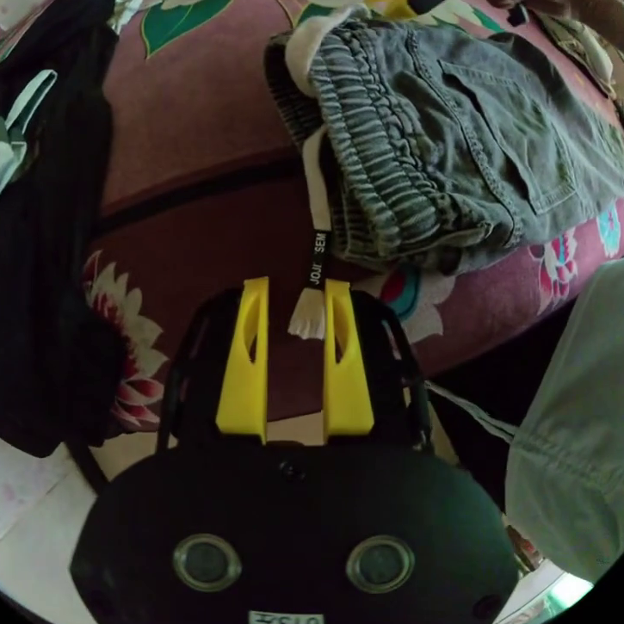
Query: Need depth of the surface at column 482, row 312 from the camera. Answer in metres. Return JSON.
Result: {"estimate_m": 0.250}
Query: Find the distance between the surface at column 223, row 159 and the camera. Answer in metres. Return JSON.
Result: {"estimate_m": 0.210}
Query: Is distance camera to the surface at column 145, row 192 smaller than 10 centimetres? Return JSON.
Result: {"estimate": false}
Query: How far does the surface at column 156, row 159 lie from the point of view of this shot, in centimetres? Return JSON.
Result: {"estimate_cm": 20.2}
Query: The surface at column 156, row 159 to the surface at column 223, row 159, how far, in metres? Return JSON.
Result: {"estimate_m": 0.085}
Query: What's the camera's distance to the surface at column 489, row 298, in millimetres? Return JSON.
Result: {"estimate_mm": 248}
